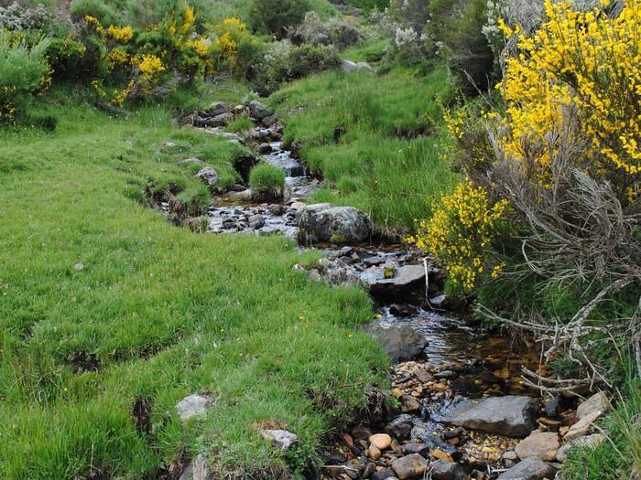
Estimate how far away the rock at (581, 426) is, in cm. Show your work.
Edges: (566, 439), (600, 410)
True size ≈ 36.0 cm
Apparent size = √((600 − 566)² + (439 − 410)²) = 45 px
Focal length ≈ 560 px
Distance = focal length × true size / apparent size = 560 × 36.0 / 45 = 448.0 cm
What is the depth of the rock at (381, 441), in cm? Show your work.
Edges: (369, 440), (392, 440)
True size ≈ 20.2 cm
Apparent size = 392 − 369 = 23 px
Distance = focal length × true size / apparent size = 560 × 20.2 / 23 = 491.8 cm
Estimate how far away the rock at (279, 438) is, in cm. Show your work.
Edges: (261, 429), (290, 447)
True size ≈ 26.9 cm
Apparent size = √((290 − 261)² + (447 − 429)²) = 34 px
Distance = focal length × true size / apparent size = 560 × 26.9 / 34 = 443.1 cm
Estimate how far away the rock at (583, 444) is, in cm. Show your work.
Edges: (556, 458), (604, 435)
True size ≈ 39.3 cm
Apparent size = √((604 − 556)² + (458 − 435)²) = 53 px
Distance = focal length × true size / apparent size = 560 × 39.3 / 53 = 415.2 cm
